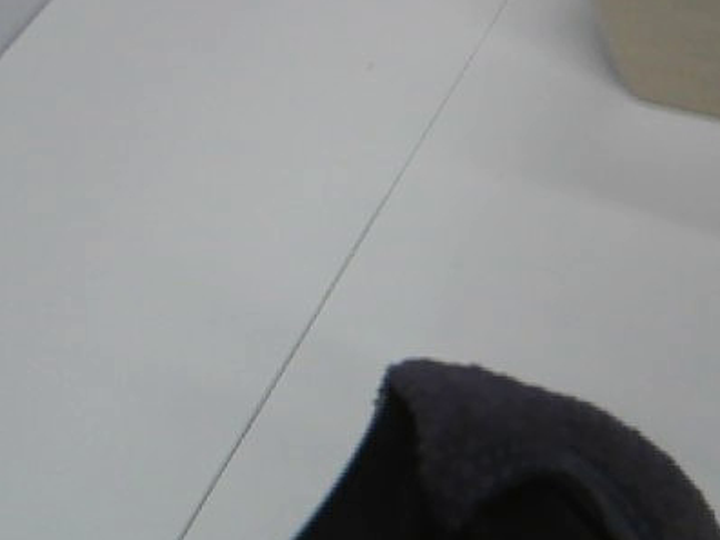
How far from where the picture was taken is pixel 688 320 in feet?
1.904

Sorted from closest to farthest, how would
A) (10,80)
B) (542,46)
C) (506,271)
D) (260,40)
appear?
(506,271) < (542,46) < (260,40) < (10,80)

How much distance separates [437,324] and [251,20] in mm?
448

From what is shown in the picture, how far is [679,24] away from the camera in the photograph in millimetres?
567

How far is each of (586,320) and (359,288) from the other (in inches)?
7.26

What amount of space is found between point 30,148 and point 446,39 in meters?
0.463

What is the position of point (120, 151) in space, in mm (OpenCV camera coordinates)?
(-237, -119, 914)

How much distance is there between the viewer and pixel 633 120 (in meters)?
0.679

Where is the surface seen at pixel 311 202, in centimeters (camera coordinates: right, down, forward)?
(-4.1, -5.8, 77.3)

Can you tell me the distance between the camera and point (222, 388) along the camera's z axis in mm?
711

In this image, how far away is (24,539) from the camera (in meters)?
0.717

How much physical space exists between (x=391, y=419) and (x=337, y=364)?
0.576 m

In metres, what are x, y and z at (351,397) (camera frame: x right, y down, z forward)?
(-0.005, 0.092, 0.659)

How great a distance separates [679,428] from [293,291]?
0.320m

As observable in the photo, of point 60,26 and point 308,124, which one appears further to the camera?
point 60,26

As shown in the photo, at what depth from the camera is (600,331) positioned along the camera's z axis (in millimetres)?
603

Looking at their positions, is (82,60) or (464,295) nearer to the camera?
(464,295)

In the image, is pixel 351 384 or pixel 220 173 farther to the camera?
pixel 220 173

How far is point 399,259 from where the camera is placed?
0.705 meters

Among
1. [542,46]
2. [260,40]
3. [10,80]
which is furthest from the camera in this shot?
[10,80]

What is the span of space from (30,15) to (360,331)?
68.3cm

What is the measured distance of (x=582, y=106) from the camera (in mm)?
707

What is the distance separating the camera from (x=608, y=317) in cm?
60.6
